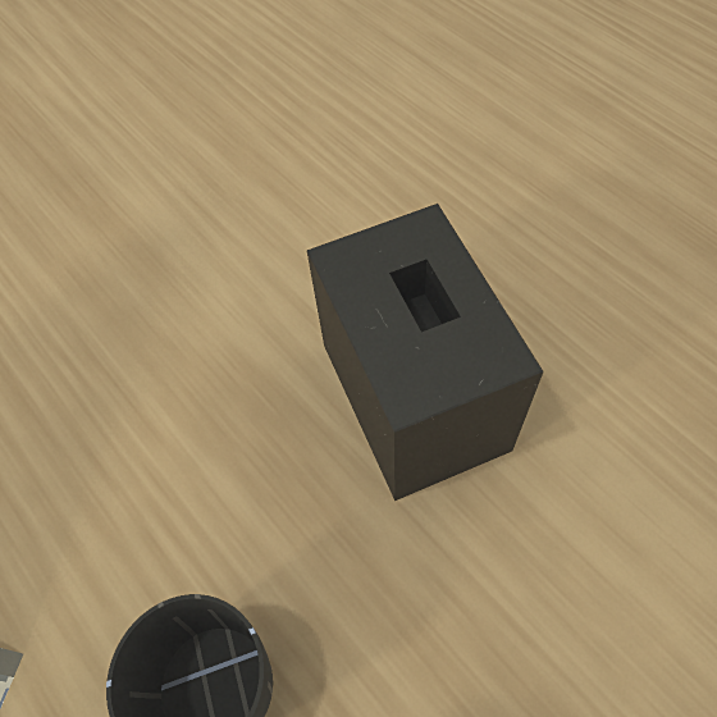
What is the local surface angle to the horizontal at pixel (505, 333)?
0°
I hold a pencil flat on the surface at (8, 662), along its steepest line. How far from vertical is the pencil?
44°
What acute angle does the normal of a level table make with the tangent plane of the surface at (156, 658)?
6°
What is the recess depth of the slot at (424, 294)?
0.021 meters
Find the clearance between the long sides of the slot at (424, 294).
0.014 meters
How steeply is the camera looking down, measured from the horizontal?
61°
